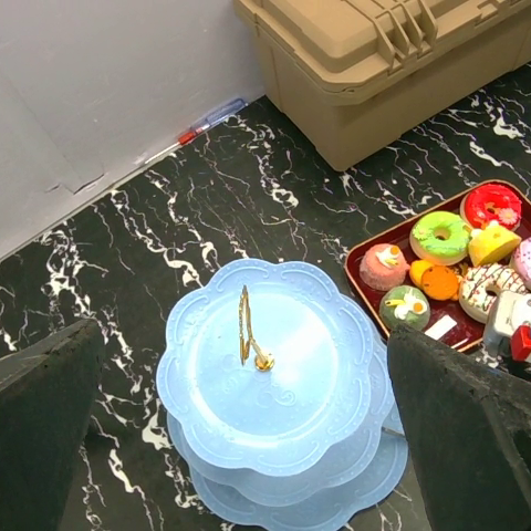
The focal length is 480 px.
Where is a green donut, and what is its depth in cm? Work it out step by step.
Location: (440, 235)
Edges: (412, 231), (468, 243)
Size in pixels = √((468 - 412)² + (243 - 231)²) = 57 px
Physical size ≈ 6.4 cm
Distance from the camera = focal length × physical size / size in pixels = 480 × 6.4 / 57 = 53.9 cm
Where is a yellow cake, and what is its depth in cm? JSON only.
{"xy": [492, 243], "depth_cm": 52.7}
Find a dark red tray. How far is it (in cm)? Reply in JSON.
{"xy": [464, 336], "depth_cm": 53.6}
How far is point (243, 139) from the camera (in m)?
0.721
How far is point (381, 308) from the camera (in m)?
0.544
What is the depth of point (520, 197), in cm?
58.4
